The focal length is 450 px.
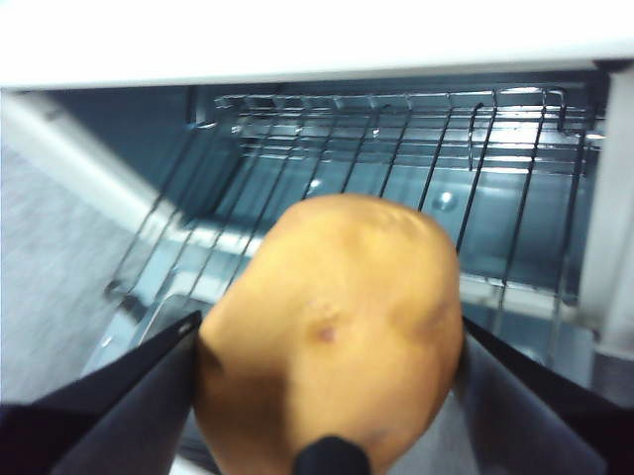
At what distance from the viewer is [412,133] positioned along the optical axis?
1.032 ft

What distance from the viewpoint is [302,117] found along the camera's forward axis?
0.344m

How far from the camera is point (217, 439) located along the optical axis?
10.0 centimetres

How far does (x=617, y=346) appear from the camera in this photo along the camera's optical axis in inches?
8.27

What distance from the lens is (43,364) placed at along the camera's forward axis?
15.00 inches

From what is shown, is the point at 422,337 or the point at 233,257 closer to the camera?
the point at 422,337

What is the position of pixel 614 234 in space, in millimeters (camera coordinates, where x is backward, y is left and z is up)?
(-140, -91, 1)

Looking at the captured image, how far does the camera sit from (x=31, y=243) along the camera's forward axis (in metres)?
0.482

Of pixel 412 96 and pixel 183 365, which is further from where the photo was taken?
pixel 412 96

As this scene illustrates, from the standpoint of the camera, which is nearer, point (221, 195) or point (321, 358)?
point (321, 358)

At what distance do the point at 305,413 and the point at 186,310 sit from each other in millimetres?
225

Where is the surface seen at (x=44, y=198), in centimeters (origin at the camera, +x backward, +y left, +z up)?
(-51.9, 32.5, 4.3)

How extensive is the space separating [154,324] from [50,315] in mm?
169

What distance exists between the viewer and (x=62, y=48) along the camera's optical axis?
6.27 inches

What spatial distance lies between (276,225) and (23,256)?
473 millimetres

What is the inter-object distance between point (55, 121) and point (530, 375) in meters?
0.257

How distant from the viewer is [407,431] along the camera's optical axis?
9.2 centimetres

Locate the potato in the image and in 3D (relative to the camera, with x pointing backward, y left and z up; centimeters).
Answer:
(332,328), at (-9.3, -0.2, -1.9)

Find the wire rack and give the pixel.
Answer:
[416, 148]
